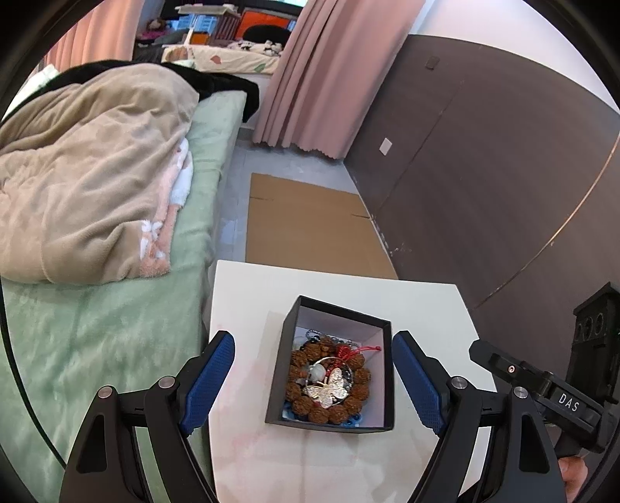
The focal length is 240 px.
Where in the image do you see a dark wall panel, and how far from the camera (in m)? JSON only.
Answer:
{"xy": [484, 174], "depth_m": 0.649}

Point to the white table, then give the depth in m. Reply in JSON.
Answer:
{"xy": [348, 290], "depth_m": 0.327}

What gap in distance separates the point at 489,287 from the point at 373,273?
522 mm

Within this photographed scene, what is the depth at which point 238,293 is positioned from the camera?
26.4 centimetres

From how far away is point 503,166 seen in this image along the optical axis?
0.565 metres

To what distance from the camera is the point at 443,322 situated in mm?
351

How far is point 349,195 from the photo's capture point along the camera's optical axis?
141.5cm

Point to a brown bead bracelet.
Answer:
(360, 381)

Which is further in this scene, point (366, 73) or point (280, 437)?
point (366, 73)

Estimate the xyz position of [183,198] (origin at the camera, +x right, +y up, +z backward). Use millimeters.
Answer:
(-201, 111, -324)

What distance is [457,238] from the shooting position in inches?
30.62

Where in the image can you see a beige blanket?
[89,174]

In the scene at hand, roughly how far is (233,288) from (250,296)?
22 millimetres

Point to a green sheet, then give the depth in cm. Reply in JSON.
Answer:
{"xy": [116, 341], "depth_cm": 17.4}

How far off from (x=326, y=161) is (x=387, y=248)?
857mm

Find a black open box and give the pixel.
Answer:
[281,372]

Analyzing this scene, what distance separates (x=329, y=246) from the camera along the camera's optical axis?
105.9 centimetres

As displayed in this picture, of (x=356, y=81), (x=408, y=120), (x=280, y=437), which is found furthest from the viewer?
(x=356, y=81)

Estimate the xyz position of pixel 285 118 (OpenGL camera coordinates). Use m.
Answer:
(-0.170, 0.963, -1.297)

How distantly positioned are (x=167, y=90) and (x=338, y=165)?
58.01 inches

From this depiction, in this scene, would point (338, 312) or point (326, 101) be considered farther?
point (326, 101)

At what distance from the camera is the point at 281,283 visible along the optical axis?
294 mm

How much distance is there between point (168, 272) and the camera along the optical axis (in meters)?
0.248
